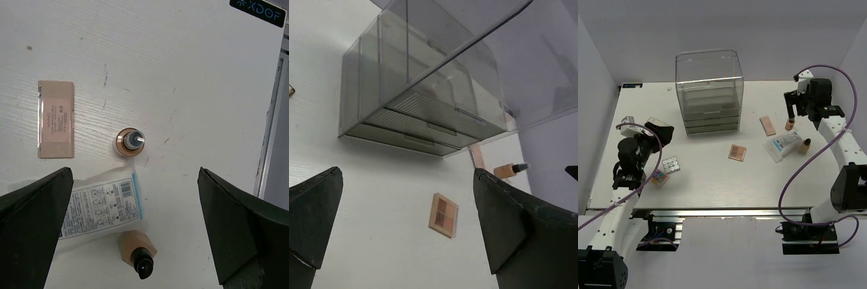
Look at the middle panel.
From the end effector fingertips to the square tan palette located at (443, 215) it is 341 millimetres.
